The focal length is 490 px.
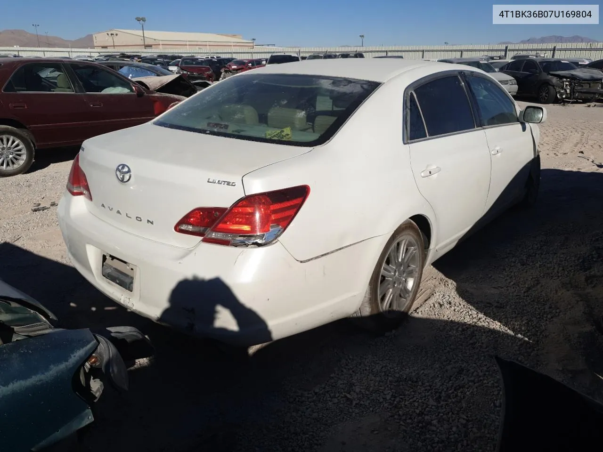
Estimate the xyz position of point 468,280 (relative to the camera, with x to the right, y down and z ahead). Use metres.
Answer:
(1.34, 0.44, 3.97)

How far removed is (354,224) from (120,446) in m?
1.56

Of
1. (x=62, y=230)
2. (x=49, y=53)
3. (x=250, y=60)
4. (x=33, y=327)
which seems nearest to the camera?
(x=33, y=327)

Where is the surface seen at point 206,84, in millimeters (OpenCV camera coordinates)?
(-2366, -3511, 12219)

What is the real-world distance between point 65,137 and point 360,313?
245 inches

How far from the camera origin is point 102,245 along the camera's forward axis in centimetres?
264

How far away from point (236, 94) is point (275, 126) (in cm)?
61

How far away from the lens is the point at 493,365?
288 cm

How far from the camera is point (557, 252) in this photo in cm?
434

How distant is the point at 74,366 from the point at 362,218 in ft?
5.06

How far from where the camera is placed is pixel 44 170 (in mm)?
7469

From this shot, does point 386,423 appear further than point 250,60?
No

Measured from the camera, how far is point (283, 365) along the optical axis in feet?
9.60

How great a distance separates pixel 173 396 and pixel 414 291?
1.72 meters

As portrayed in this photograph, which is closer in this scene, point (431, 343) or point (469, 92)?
point (431, 343)

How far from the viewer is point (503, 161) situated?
4.21m

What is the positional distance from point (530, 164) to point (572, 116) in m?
9.61

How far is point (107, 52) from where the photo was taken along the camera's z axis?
37594 mm

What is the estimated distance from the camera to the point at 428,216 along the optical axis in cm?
320

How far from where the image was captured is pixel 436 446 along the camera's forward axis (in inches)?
91.4

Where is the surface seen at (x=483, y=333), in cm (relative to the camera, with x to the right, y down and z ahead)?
(118, 70, 321)

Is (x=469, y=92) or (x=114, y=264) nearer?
(x=114, y=264)

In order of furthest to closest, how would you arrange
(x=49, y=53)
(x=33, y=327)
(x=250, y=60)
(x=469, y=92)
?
1. (x=49, y=53)
2. (x=250, y=60)
3. (x=469, y=92)
4. (x=33, y=327)
